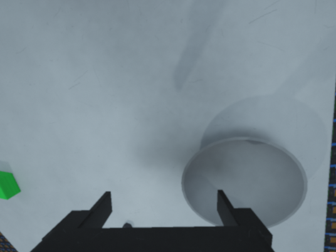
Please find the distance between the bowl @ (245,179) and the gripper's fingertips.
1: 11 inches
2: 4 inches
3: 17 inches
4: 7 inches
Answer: 2
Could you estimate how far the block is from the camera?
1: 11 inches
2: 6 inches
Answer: 1
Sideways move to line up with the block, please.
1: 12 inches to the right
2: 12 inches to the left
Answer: 2
